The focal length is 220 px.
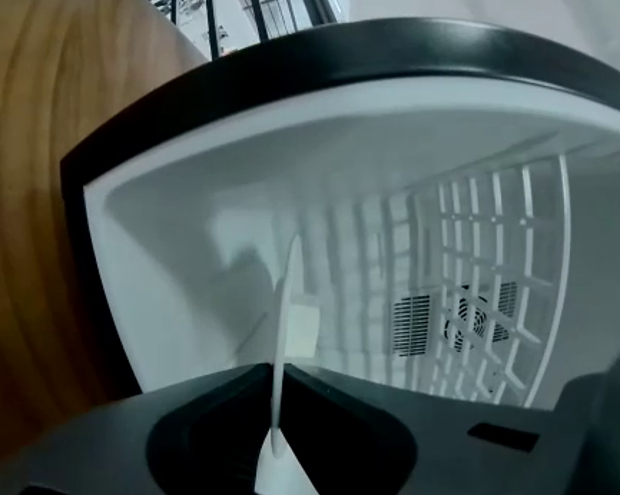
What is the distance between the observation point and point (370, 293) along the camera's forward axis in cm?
28.2

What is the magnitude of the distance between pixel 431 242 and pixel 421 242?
0.044 feet

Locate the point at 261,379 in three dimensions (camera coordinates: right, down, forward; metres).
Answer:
(-0.020, 0.058, 0.082)

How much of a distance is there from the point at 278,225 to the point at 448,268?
0.746 ft

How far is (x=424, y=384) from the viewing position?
28.3 centimetres

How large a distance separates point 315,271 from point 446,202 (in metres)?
0.187

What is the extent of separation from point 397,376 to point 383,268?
175 millimetres

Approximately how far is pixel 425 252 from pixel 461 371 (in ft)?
0.475

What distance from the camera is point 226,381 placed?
72mm

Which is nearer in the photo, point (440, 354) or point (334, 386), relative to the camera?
point (334, 386)

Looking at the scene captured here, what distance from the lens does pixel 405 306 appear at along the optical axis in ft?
0.921

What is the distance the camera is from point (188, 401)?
0.054 metres

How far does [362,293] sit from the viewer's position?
283 mm

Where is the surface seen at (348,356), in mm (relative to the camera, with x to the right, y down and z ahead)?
(61, 159, 298)

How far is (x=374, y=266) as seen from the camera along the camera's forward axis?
0.907 feet

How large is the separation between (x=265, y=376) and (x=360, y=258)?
21.2cm

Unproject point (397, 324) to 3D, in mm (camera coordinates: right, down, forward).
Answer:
(123, 103, 285)

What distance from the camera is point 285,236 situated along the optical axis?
0.273 m

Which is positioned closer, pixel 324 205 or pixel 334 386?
pixel 334 386

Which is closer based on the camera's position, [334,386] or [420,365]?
[334,386]

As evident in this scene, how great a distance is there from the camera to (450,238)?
0.262m
